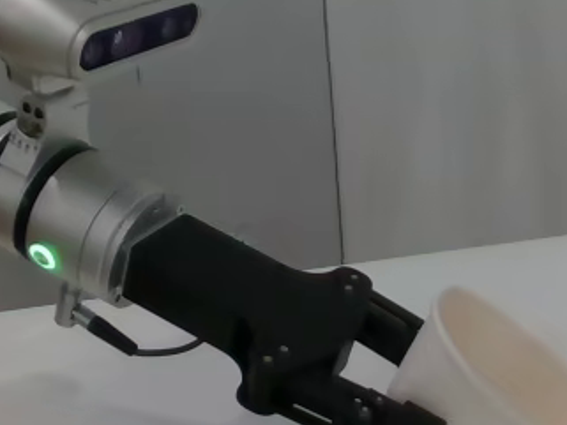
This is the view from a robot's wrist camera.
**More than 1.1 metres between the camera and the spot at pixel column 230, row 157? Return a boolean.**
True

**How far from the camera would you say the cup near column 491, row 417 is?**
0.38 metres

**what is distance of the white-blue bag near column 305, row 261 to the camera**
Not in this picture

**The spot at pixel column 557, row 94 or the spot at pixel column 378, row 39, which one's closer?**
The spot at pixel column 557, row 94

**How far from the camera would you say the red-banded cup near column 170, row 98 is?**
Not found

